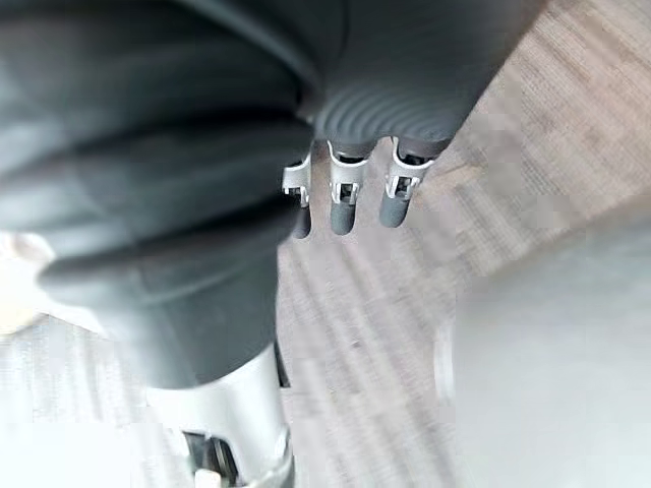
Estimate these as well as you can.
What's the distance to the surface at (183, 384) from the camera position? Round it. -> Roughly 6 centimeters.
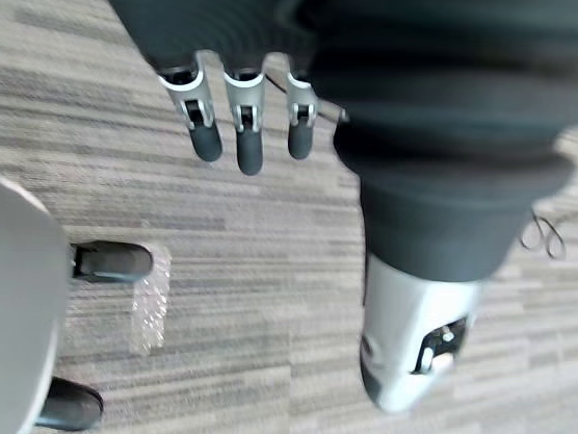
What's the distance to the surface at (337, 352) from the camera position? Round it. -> Roughly 72 centimeters.
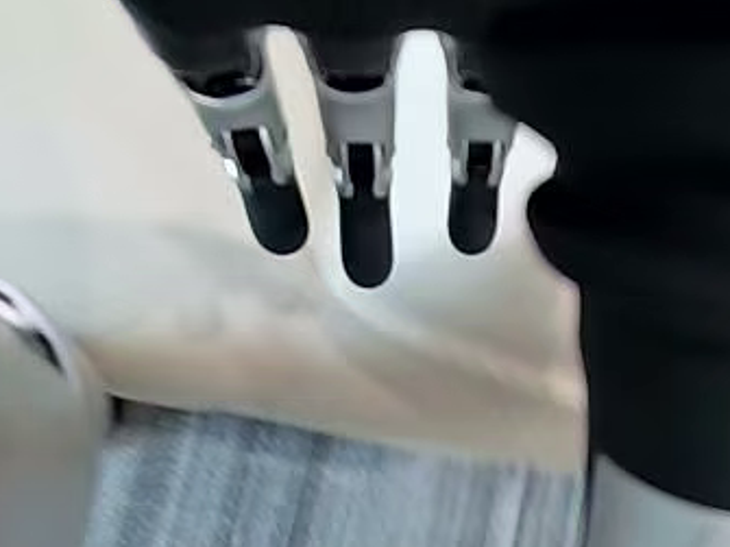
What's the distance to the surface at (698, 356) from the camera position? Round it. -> Roughly 6 centimeters.
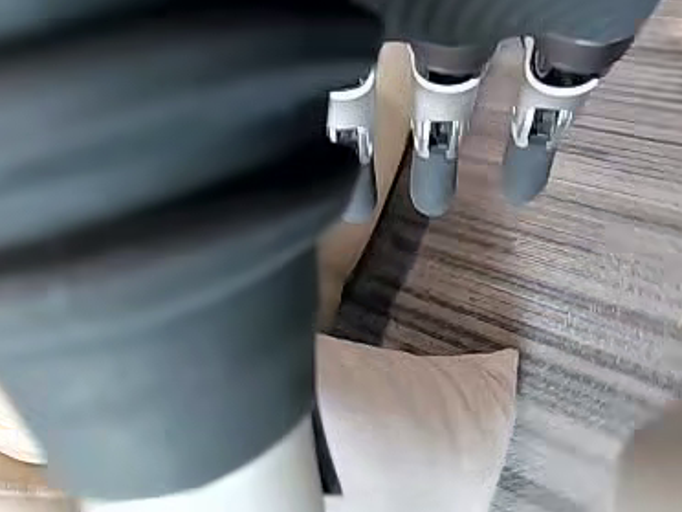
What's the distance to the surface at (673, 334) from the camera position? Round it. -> Roughly 48 centimeters.
